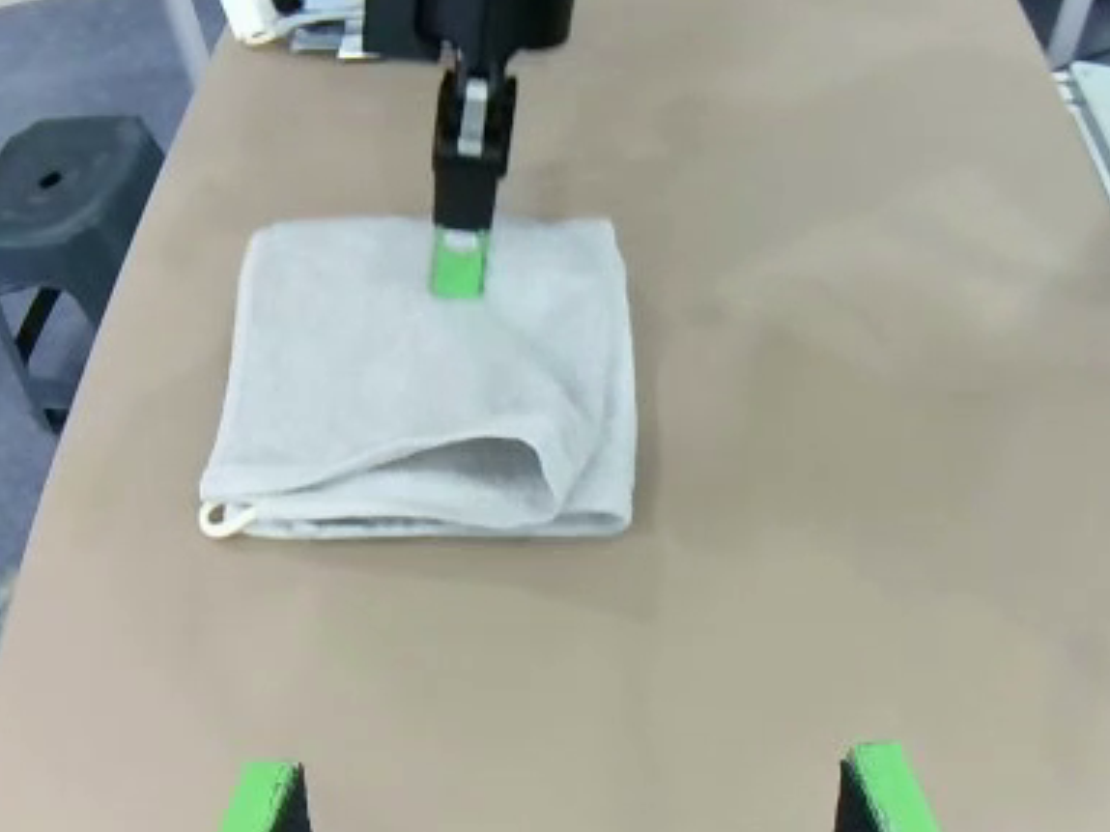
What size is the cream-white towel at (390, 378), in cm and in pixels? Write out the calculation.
True span ≈ 19.9 cm
Endpoints: (227, 378), (633, 378)
Apparent span = 633 − 227 = 406 px
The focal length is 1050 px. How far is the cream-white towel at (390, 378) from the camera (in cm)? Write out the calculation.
Distance from the camera = focal length × true span / apparent span = 1050 × 19.9 / 406 = 51.5 cm
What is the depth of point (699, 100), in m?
0.627
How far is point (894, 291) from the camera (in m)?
0.542
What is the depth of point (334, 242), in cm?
52.4
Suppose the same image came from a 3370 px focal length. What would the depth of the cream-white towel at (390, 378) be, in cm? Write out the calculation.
Distance from the camera = focal length × true span / apparent span = 3370 × 19.9 / 406 = 165.2 cm
